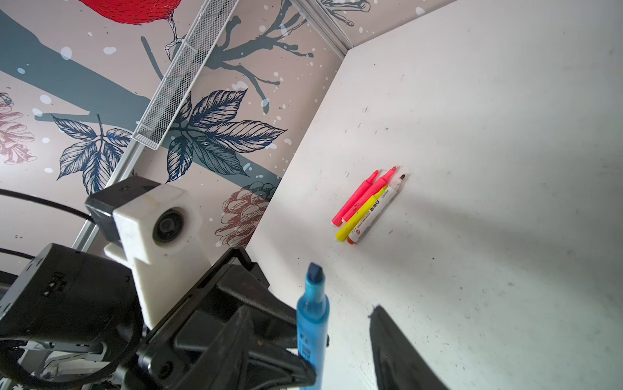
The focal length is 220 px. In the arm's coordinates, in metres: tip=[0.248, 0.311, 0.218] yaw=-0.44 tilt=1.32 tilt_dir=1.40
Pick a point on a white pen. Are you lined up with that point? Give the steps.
White pen: pixel (390, 192)
Where the gripper would land if it went straight down: (308, 316)
Offset right in the picture ≈ -0.016 m (measured parallel to the ground, though from here the point appears right of the landing spot)
Offset up in the picture ≈ 0.197 m
Picture right, in the arm's axes = (cos(yaw), sin(yaw)) = (cos(-0.44), sin(-0.44)) = (0.905, -0.426)
Picture up, in the arm's axes = (-sin(yaw), cos(yaw)) = (0.426, 0.905)
Move = offset right × picture right + offset up × picture up = -0.016 × (0.905, -0.426) + 0.197 × (0.426, 0.905) = (0.069, 0.185) m
New position = tip + move = (0.248, 0.311) + (0.069, 0.185) = (0.317, 0.496) m
Length of the move = √(0.069² + 0.185²) = 0.197 m
Lined up (within 0.02 m)? 0.197 ≥ 0.02, so no
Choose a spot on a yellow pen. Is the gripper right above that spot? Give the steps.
Yellow pen: pixel (355, 218)
Where the gripper would land if it went straight down: (308, 316)
Offset right in the picture ≈ -0.085 m (measured parallel to the ground, though from here the point appears right of the landing spot)
Offset up in the picture ≈ 0.189 m
Picture right, in the arm's axes = (cos(yaw), sin(yaw)) = (cos(-0.44), sin(-0.44)) = (0.905, -0.426)
Picture up, in the arm's axes = (-sin(yaw), cos(yaw)) = (0.426, 0.905)
Move = offset right × picture right + offset up × picture up = -0.085 × (0.905, -0.426) + 0.189 × (0.426, 0.905) = (0.004, 0.207) m
New position = tip + move = (0.248, 0.311) + (0.004, 0.207) = (0.252, 0.518) m
Length of the move = √(0.004² + 0.207²) = 0.207 m
Lined up (within 0.02 m)? 0.207 ≥ 0.02, so no
